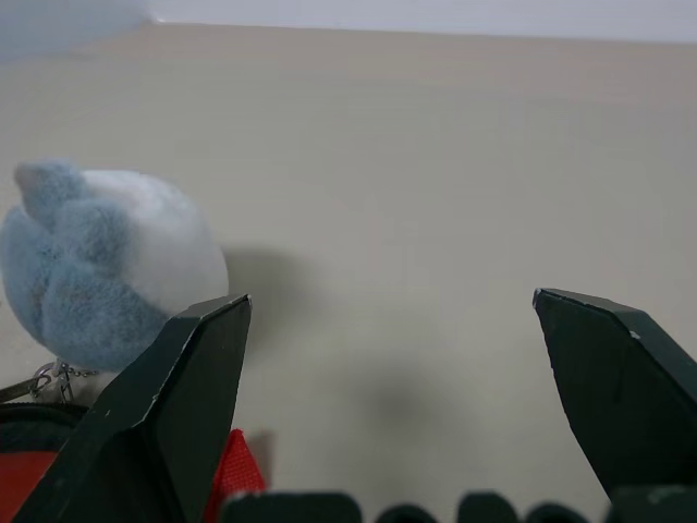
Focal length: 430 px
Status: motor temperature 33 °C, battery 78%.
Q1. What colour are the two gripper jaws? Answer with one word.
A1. Black

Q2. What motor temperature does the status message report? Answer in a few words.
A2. 33 °C

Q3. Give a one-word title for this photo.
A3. Plush

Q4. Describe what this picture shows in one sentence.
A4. A fluffy blue and white plush ball with a metal clasp sits at the left beside something red and black, in front of a plain pale surface, with two dark gripper jaws reaching into view.

Q5. What's the depth to the spot at column 104, row 263? Use mm. Digits only.
A5. 121

Q6. Length of the straight line joining the point at column 590, row 423 and the spot at column 104, row 263? Use mm. Digits only.
A6. 124

